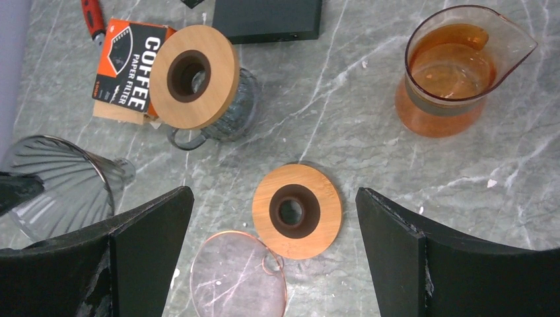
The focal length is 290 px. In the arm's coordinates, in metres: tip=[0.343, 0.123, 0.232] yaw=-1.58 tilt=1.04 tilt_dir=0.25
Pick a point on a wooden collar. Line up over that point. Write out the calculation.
Wooden collar: at (198, 79)
Where the gripper would land: (351, 191)
Offset right in the picture ≈ -0.158 m
Offset up in the picture ≈ 0.131 m
Picture right, in the arm's axes = (cos(yaw), sin(yaw)) = (cos(-1.58), sin(-1.58)) = (-0.009, -1.000)
Picture up, in the arm's axes = (-sin(yaw), cos(yaw)) = (1.000, -0.009)
Move = offset right × picture right + offset up × picture up = -0.158 × (-0.009, -1.000) + 0.131 × (1.000, -0.009) = (0.132, 0.157) m
New position = tip + move = (0.343, 0.123) + (0.132, 0.157) = (0.475, 0.280) m
Length of the move = √(0.132² + 0.157²) = 0.205 m
Already lined up (within 0.02 m)? 0.205 ≥ 0.02, so no
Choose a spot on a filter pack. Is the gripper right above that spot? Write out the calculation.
Filter pack: at (132, 66)
Where the gripper would land: (351, 191)
Offset right in the picture ≈ -0.315 m
Offset up in the picture ≈ 0.187 m
Picture right, in the arm's axes = (cos(yaw), sin(yaw)) = (cos(-1.58), sin(-1.58)) = (-0.009, -1.000)
Picture up, in the arm's axes = (-sin(yaw), cos(yaw)) = (1.000, -0.009)
Move = offset right × picture right + offset up × picture up = -0.315 × (-0.009, -1.000) + 0.187 × (1.000, -0.009) = (0.190, 0.313) m
New position = tip + move = (0.343, 0.123) + (0.190, 0.313) = (0.533, 0.436) m
Length of the move = √(0.190² + 0.313²) = 0.366 m
Lined up (within 0.02 m)? 0.366 ≥ 0.02, so no
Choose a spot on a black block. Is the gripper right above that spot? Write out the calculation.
Black block: at (267, 20)
Where the gripper would land: (351, 191)
Offset right in the picture ≈ -0.100 m
Offset up in the picture ≈ 0.228 m
Picture right, in the arm's axes = (cos(yaw), sin(yaw)) = (cos(-1.58), sin(-1.58)) = (-0.009, -1.000)
Picture up, in the arm's axes = (-sin(yaw), cos(yaw)) = (1.000, -0.009)
Move = offset right × picture right + offset up × picture up = -0.100 × (-0.009, -1.000) + 0.228 × (1.000, -0.009) = (0.229, 0.098) m
New position = tip + move = (0.343, 0.123) + (0.229, 0.098) = (0.572, 0.221) m
Length of the move = √(0.229² + 0.098²) = 0.249 m
Lined up (within 0.02 m)? 0.249 ≥ 0.02, so no
